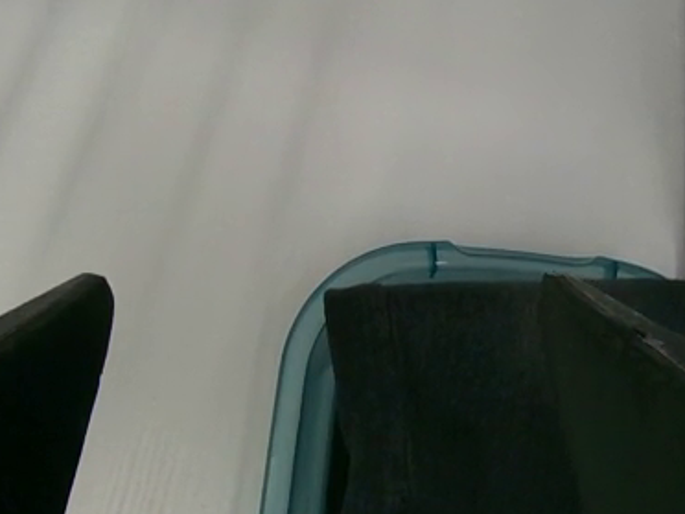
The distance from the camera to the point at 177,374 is 44.7cm.
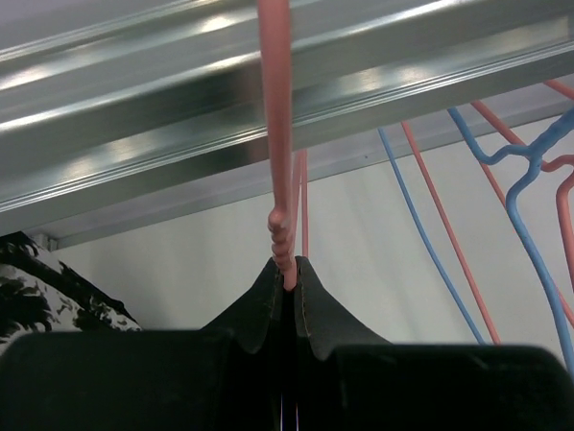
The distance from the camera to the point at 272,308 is 9.3cm.
